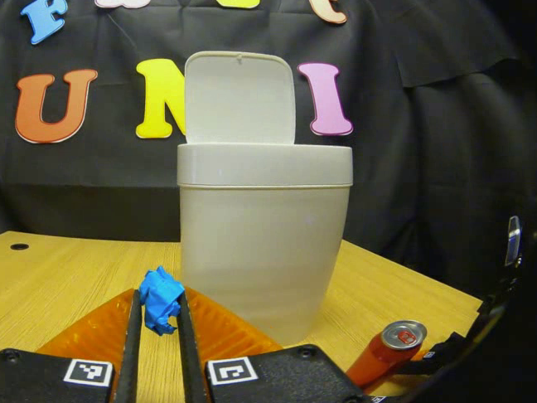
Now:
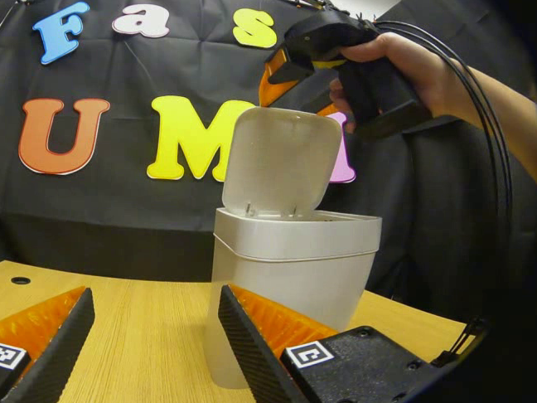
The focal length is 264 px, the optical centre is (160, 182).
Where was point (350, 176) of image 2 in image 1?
[345, 128]
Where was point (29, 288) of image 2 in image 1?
[26, 253]
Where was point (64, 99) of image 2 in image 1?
[54, 73]
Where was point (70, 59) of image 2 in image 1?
[57, 36]
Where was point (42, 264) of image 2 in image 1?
[43, 231]
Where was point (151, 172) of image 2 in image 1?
[140, 132]
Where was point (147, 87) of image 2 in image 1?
[132, 53]
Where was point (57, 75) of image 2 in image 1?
[46, 52]
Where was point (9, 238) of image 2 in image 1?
[11, 208]
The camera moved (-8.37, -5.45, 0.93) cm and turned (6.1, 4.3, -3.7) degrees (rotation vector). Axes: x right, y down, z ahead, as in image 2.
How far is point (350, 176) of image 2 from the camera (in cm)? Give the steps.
In image 1: (345, 128)
Lens distortion: too large to triangulate
Estimated depth: about 70.6 cm
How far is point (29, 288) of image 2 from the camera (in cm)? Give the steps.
In image 1: (26, 253)
Lens distortion: too large to triangulate
Estimated depth: about 51.6 cm
